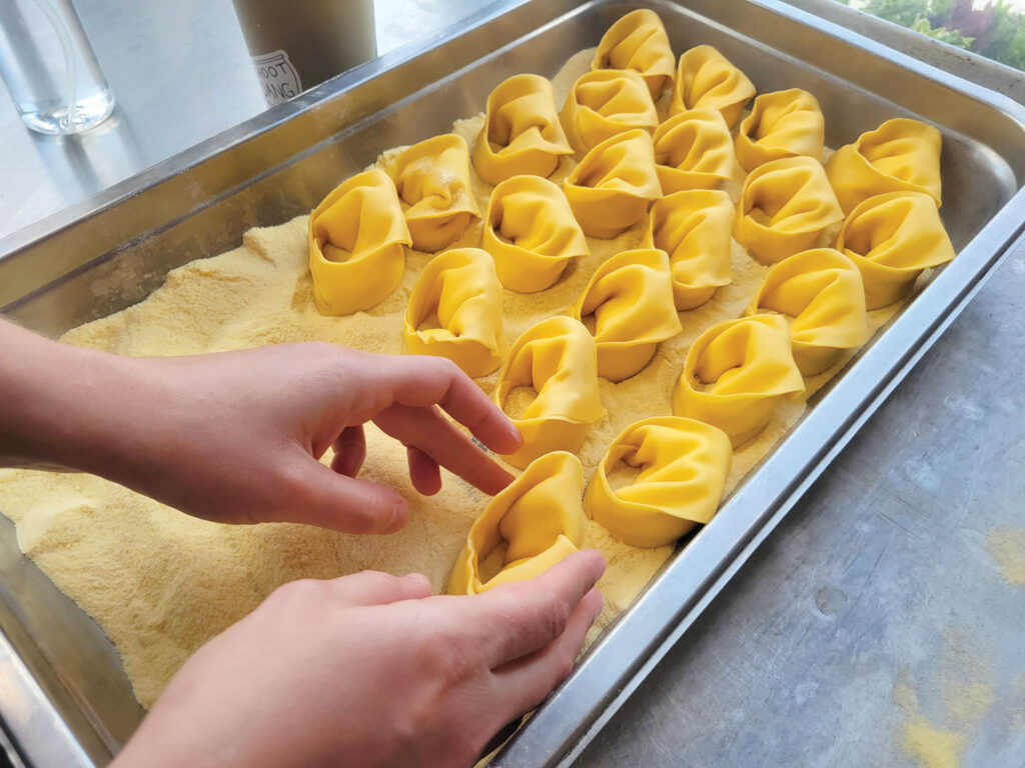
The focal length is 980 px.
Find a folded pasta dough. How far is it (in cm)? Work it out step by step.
Position in the image: (554, 386)
Edge pixels: (546, 453), (560, 316)
Apparent size = sqrt((560 - 546)^2 + (453 - 316)^2) = 138 px
Physical size ≈ 5.5 cm
Depth = focal length * physical size / apparent size = 980 * 5.5 / 138 = 39.1 cm
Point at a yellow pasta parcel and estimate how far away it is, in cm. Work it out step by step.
Position in the image: (356, 244)
Edge pixels: (342, 313), (373, 169)
Apparent size = sqrt((373 - 342)^2 + (313 - 169)^2) = 147 px
Physical size ≈ 6.6 cm
Depth = focal length * physical size / apparent size = 980 * 6.6 / 147 = 44.0 cm
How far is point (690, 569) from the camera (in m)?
0.330
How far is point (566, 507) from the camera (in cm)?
35.2
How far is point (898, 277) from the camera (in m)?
0.428
